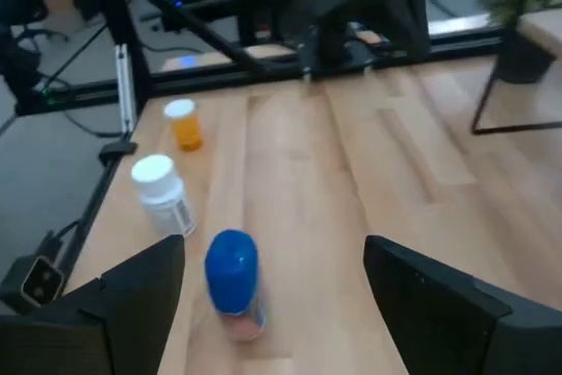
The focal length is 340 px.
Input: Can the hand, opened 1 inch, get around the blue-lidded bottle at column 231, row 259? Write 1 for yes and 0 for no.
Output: 0
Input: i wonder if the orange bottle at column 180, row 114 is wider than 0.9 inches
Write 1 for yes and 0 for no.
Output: 1
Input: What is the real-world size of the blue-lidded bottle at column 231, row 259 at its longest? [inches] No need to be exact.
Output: 4 inches.
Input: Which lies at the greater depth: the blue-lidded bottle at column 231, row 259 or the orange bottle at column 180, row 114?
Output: The orange bottle.
